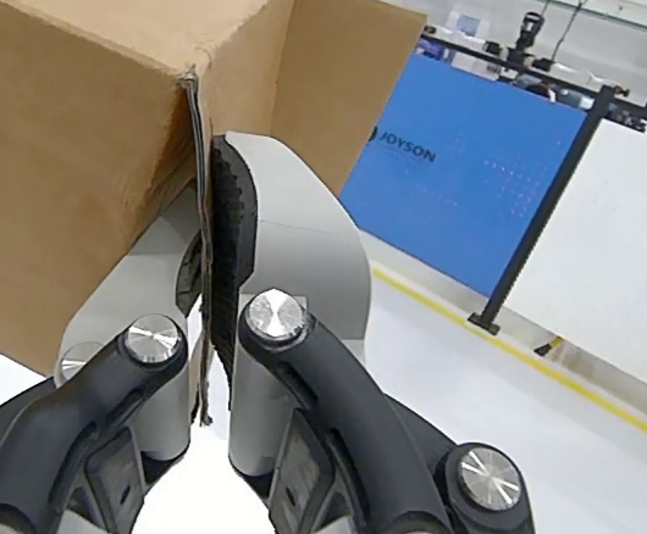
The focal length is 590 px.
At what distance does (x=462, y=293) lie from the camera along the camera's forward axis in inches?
116.34

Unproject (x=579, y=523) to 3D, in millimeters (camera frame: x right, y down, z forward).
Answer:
(656, 674, 1805)

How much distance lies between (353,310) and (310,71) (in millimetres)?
86

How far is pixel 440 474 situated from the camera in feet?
0.26

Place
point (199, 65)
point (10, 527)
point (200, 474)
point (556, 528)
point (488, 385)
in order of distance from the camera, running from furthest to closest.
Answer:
point (488, 385) → point (556, 528) → point (200, 474) → point (199, 65) → point (10, 527)

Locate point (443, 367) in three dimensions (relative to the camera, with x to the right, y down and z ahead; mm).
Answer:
(390, 350, 2279)

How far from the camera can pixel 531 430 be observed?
2141 mm

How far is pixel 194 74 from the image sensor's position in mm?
91

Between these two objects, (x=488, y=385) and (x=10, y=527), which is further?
(x=488, y=385)

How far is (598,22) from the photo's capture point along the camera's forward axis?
16.382 ft

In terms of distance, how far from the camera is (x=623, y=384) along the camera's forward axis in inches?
108.57

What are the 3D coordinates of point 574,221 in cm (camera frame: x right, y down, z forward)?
(98.5, -18.8, 258.1)

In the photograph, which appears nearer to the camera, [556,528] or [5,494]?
[5,494]

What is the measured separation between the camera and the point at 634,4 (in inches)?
191.53

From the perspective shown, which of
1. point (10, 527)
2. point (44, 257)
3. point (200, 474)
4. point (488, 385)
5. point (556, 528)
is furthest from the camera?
point (488, 385)

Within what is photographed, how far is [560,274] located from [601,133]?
599mm

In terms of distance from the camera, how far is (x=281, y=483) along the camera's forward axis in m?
0.10

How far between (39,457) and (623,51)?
5769 millimetres

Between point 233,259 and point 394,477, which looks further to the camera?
point 233,259

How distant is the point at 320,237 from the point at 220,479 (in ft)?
1.38

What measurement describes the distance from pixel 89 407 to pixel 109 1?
6.9cm

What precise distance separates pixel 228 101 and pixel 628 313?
2.75 meters

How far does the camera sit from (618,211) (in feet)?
8.24
